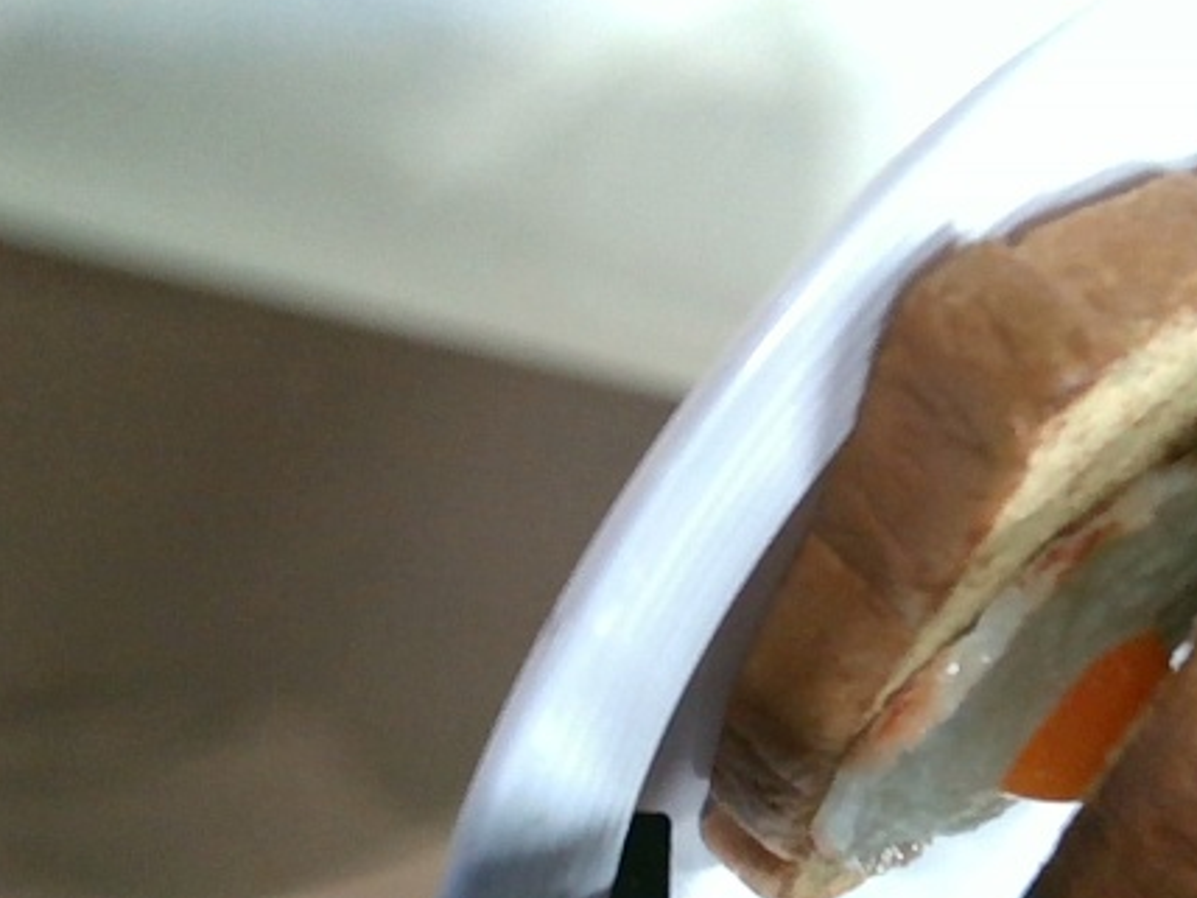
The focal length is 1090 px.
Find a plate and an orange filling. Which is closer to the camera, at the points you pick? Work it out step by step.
Plate: at (1195, 60), depth ≈ 11.0 cm
Orange filling: at (1094, 714), depth ≈ 15.5 cm
Comparison: 11.0 < 15.5
Closer: plate
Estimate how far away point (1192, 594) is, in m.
0.15
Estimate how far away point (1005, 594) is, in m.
0.12
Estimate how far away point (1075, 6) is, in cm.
25.2
